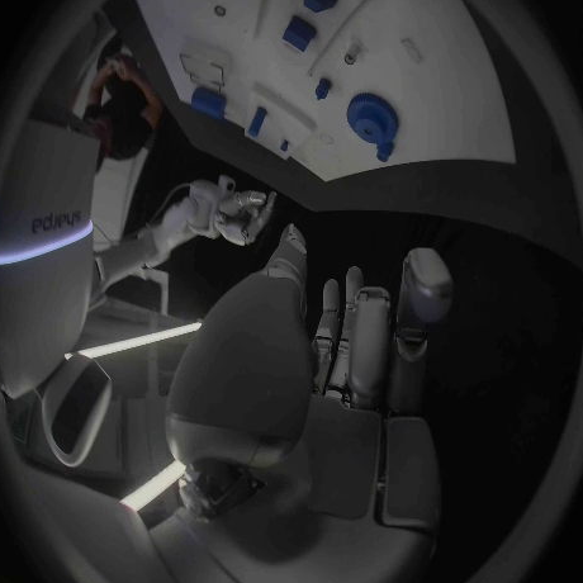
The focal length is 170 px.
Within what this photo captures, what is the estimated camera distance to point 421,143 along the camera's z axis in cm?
14.0

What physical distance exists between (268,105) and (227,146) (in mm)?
339

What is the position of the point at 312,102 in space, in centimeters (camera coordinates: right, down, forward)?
(2.8, -20.3, 17.7)

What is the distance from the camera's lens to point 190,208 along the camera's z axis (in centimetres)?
36.2

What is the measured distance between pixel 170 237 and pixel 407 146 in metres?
0.569

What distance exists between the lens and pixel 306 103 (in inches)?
7.26

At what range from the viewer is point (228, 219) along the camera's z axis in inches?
14.65

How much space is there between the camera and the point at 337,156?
27.2 centimetres

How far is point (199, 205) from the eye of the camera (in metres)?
0.368

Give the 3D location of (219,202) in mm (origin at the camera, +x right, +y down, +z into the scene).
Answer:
(-171, -172, 373)

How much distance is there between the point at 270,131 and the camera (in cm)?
26.9

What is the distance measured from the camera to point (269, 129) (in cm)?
26.8

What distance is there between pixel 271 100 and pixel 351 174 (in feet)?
0.615

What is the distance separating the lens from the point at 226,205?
362 mm

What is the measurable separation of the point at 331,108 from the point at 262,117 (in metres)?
0.108

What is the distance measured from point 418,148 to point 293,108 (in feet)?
0.587

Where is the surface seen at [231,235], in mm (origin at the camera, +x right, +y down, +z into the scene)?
(-138, -104, 374)
